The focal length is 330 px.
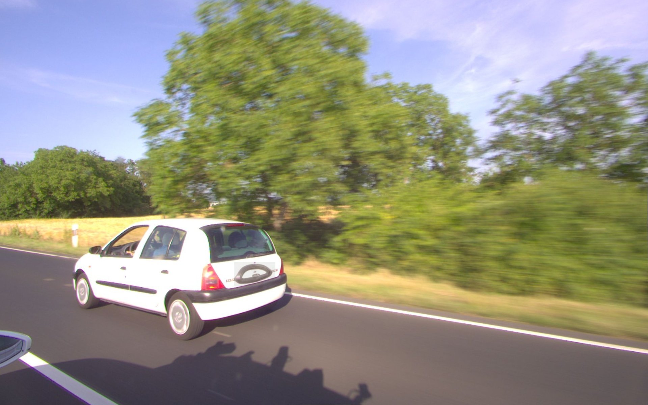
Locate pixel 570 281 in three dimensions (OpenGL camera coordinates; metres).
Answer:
(4.51, -1.28, -6.08)

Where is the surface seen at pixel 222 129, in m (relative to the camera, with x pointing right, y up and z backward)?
(-3.15, 2.36, -10.26)

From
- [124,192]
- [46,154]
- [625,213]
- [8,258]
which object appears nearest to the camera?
[625,213]

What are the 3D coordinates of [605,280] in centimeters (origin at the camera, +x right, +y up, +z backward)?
(496, -123, -585)

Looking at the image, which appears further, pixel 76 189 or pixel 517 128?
pixel 76 189

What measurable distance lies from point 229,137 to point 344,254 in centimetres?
552

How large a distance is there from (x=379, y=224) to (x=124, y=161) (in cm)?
8250

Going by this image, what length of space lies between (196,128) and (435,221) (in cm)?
739

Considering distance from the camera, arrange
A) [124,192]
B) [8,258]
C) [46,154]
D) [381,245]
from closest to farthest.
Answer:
[381,245] < [8,258] < [46,154] < [124,192]

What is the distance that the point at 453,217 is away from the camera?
9.12 metres

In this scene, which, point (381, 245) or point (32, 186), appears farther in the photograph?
point (32, 186)

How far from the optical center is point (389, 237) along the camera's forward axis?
9.34m

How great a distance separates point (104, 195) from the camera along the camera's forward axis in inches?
2113

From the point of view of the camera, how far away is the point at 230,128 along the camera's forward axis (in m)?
9.26

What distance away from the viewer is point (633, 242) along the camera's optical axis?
643 cm

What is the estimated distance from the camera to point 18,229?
77.7 feet

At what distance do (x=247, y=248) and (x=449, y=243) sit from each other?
6.20m

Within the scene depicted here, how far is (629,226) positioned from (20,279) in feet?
42.7

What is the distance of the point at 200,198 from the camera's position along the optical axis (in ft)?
45.2

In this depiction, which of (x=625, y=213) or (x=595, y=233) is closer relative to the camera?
(x=595, y=233)

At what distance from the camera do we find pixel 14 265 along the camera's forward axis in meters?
9.18

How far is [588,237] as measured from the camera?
6.27 m

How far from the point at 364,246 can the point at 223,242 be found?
6.65 meters
